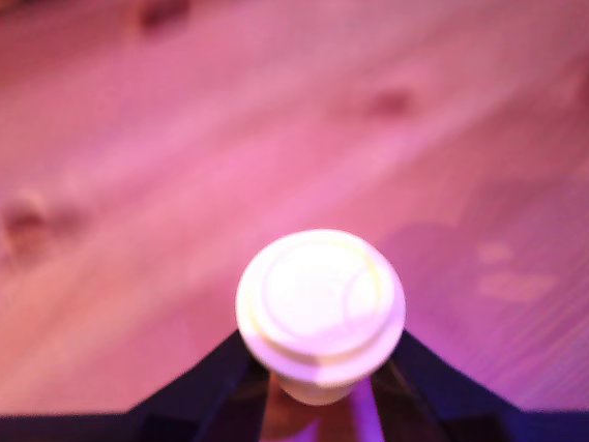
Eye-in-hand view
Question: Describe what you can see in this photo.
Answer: A small, pale object with a round, rimmed top is at the ends of two dark gripper fingers. Below it is a blurry wooden surface with grain and a few darker knots. Pink and purple light tints the whole scene.

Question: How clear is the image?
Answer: It is blurry, with a strong pink and purple tint and an overexposed bright spot.

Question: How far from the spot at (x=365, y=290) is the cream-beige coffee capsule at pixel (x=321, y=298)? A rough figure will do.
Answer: About 0.01 m, straight-line.

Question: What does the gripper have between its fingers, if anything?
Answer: A small pale object with a round top

